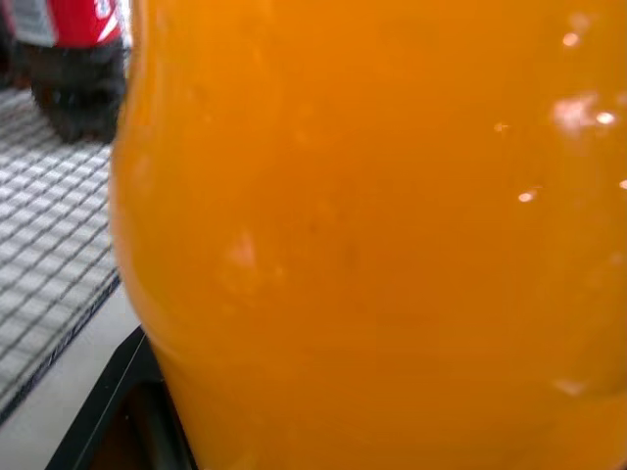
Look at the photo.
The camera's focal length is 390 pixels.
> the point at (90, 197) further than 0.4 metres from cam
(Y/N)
N
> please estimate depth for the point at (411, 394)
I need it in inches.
2.4 inches, roughly.
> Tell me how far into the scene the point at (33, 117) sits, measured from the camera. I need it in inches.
The camera is 11.3 inches from the point at (33, 117).
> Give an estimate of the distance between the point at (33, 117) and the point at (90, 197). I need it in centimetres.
It's about 11.3 centimetres.
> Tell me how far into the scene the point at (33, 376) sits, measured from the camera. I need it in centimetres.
Maybe 15.2 centimetres.
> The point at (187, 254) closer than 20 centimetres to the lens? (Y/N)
Y
